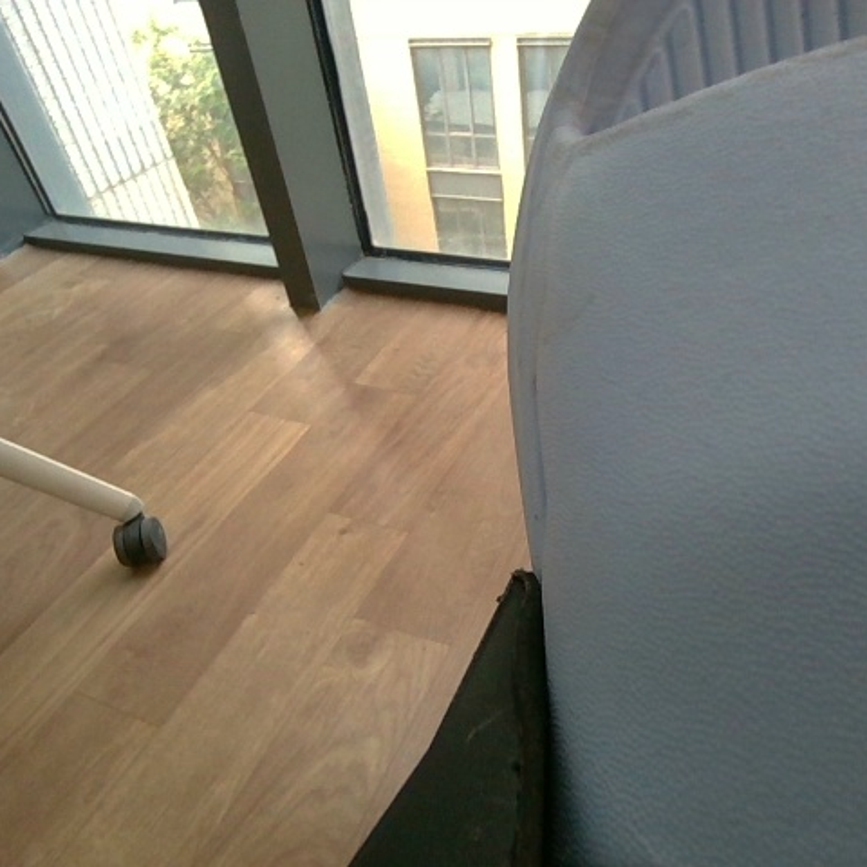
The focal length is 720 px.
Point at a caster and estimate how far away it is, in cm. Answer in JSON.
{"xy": [138, 540], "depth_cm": 83.4}
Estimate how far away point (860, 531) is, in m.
0.06
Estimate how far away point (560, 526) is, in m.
0.07
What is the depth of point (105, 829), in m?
0.61
